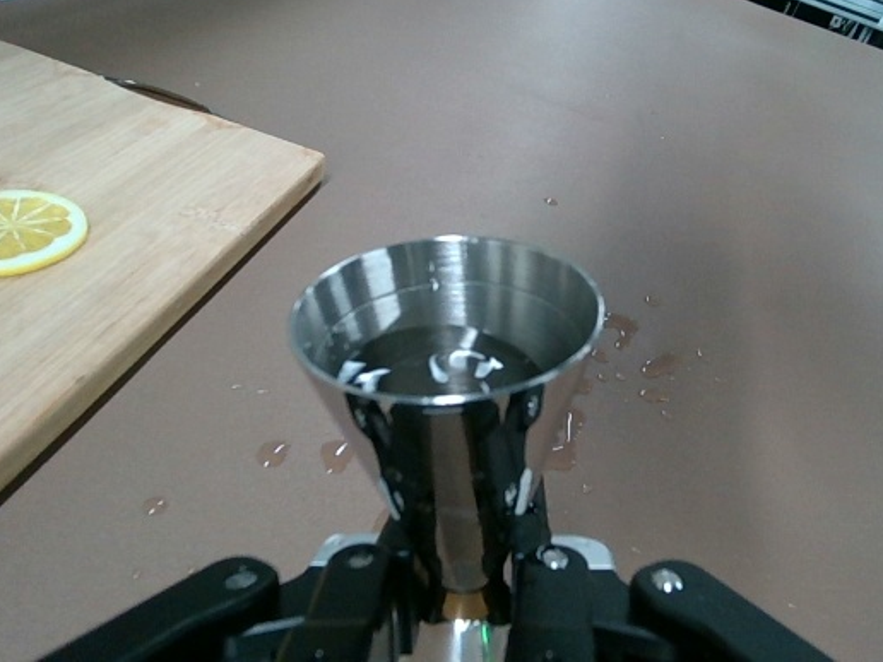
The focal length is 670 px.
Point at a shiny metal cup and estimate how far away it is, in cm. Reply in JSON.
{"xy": [444, 346], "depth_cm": 12.0}
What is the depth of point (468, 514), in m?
0.100
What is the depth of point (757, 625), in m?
0.098
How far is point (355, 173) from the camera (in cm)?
44.0
